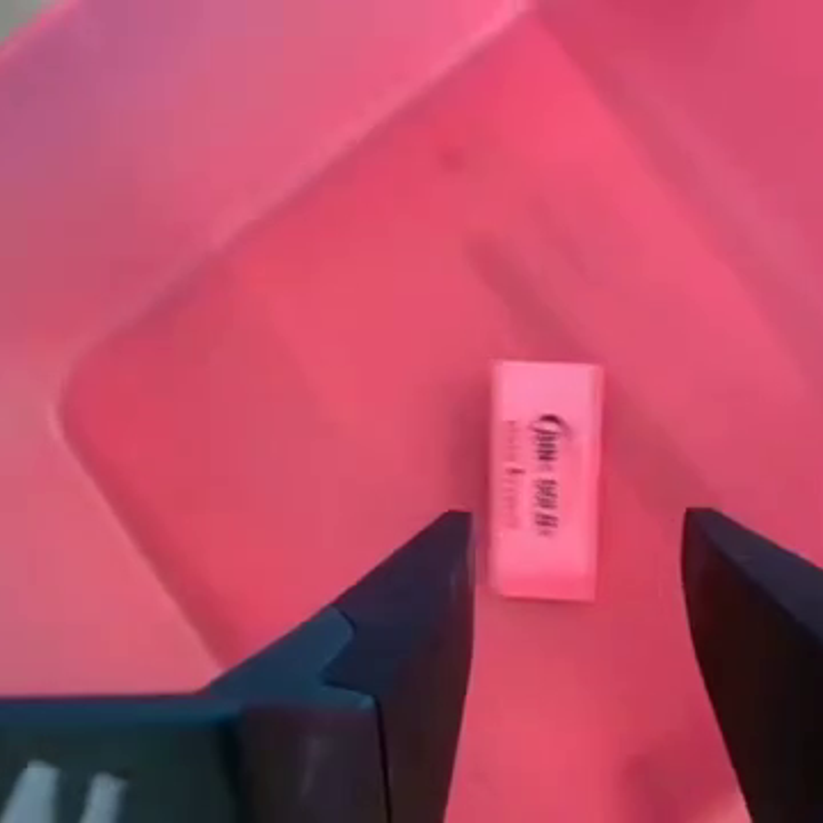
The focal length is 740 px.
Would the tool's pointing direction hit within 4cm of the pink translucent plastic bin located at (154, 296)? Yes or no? No.
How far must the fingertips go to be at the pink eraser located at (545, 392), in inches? The pink eraser located at (545, 392) is 2.0in away.
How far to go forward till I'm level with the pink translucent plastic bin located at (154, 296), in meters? I'd say 0.071m.
